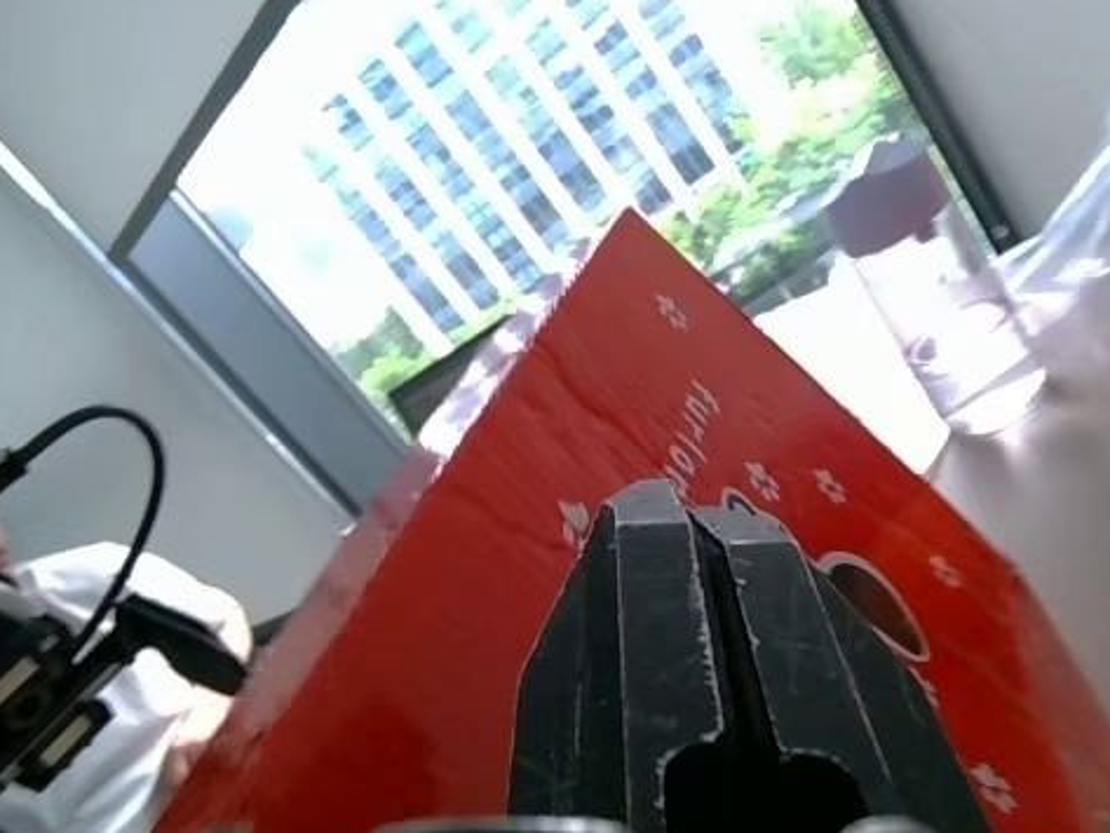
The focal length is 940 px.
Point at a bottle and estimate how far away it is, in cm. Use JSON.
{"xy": [902, 231], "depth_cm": 44.9}
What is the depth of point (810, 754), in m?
0.06
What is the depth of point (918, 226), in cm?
44.9
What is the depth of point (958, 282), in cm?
45.3
